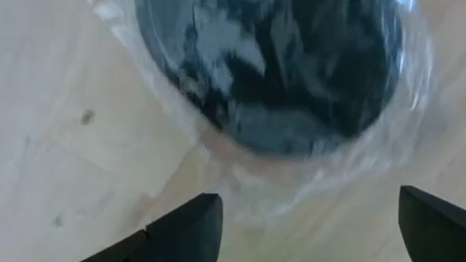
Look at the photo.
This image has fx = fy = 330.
For a straight-on approach to the plastic wrap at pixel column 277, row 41, what lateral and vertical repositioning does the gripper need first (centimeters)? Just the number. Positive means right and down.

[-1.1, -4.9]

Can you tell how far the plastic wrap is from the camera (centimeters)? Just the number.

11.3

